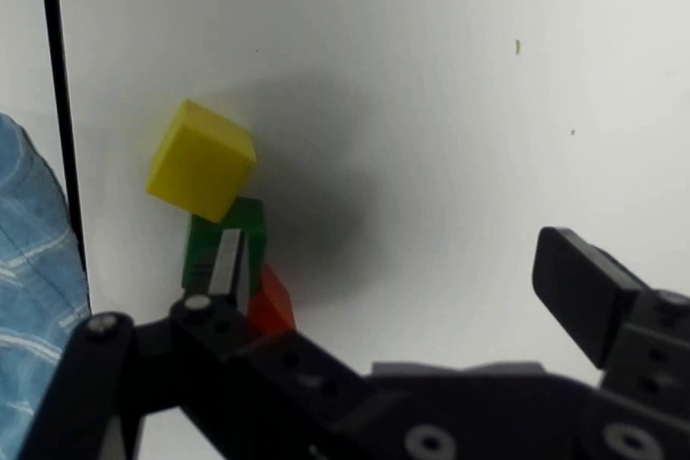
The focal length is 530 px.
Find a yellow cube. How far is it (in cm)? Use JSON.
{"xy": [205, 158], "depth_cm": 30.6}
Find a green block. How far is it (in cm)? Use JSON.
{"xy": [246, 215], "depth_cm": 36.1}
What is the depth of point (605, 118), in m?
0.38
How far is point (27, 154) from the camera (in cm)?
32.4
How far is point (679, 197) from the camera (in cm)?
42.3
